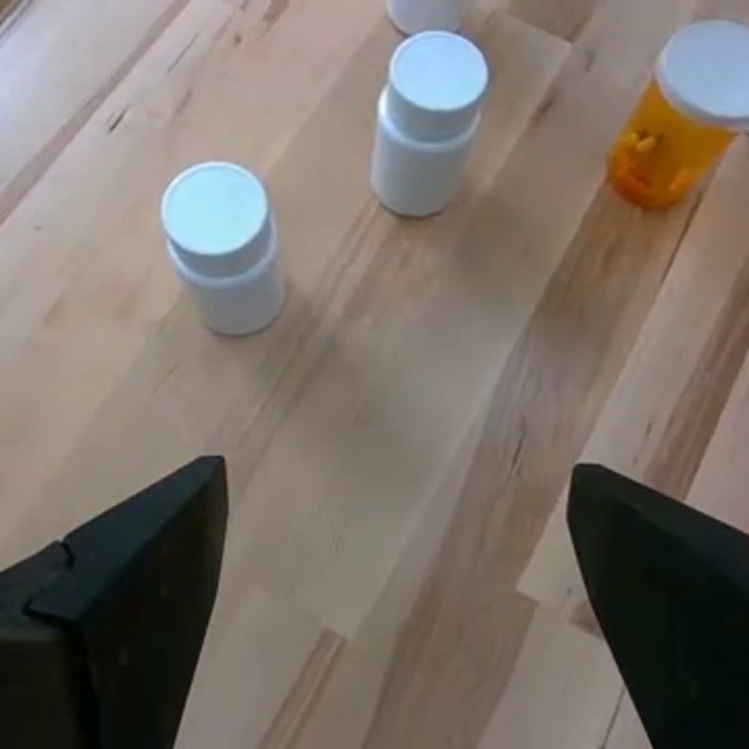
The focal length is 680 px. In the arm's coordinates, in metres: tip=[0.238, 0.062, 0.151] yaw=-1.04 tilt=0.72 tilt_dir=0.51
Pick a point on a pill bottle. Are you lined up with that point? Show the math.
Pill bottle: at (714, 86)
Spot straight below the gripper: (369, 580)
Error right in the picture: about 0.126 m
Error up in the picture: about 0.169 m
Picture right, in the arm's axes = (cos(yaw), sin(yaw)) = (cos(-1.04), sin(-1.04)) = (0.506, -0.862)
Picture up, in the arm's axes = (-sin(yaw), cos(yaw)) = (0.862, 0.506)
Move = error right * picture right + error up * picture up = 0.126 * (0.506, -0.862) + 0.169 * (0.862, 0.506) = (0.209, -0.023) m
Target = tip + move = (0.238, 0.062) + (0.209, -0.023) = (0.447, 0.039) m
Length of the move = sqrt(0.209^2 + (-0.023)^2) = 0.210 m
Lined up (within 0.02 m)? 0.210 >= 0.02, so no
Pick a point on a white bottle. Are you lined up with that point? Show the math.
White bottle: at (429, 111)
Spot straight below the gripper: (369, 580)
Error right in the picture: about 0.020 m
Error up in the picture: about 0.153 m
Picture right, in the arm's axes = (cos(yaw), sin(yaw)) = (cos(-1.04), sin(-1.04)) = (0.506, -0.862)
Picture up, in the arm's axes = (-sin(yaw), cos(yaw)) = (0.862, 0.506)
Move = error right * picture right + error up * picture up = 0.020 * (0.506, -0.862) + 0.153 * (0.862, 0.506) = (0.142, 0.060) m
Target = tip + move = (0.238, 0.062) + (0.142, 0.060) = (0.380, 0.122) m
Length of the move = sqrt(0.142^2 + 0.060^2) = 0.154 m
Lined up (within 0.02 m)? 0.154 >= 0.02, so no
